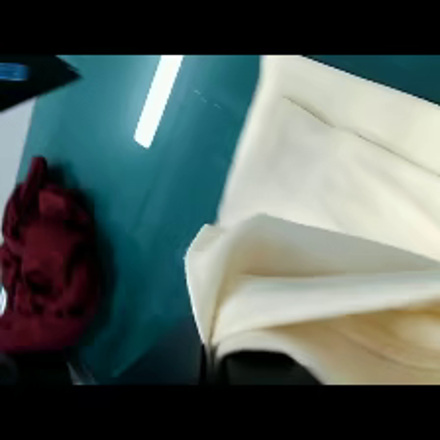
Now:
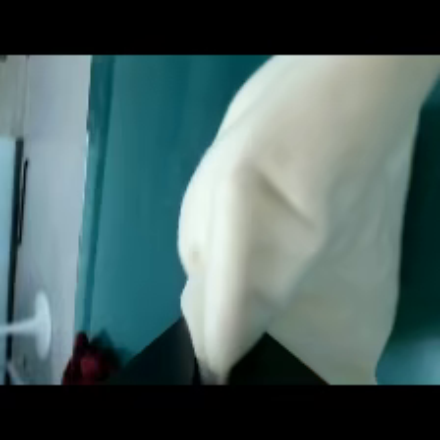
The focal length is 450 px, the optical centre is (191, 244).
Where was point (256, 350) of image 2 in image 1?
on the gripper
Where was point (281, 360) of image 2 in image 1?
on the gripper
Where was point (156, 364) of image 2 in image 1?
on the gripper
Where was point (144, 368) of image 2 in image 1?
on the gripper
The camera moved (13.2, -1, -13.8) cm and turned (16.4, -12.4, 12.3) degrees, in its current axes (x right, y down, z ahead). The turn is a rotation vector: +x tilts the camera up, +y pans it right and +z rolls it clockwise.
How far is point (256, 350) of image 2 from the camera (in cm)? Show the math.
In image 1: it moves with the camera, so can't triangulate
Depth by eye ≈ 14.8 cm
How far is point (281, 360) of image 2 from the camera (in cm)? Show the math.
In image 1: it moves with the camera, so can't triangulate
Depth by eye ≈ 14.0 cm
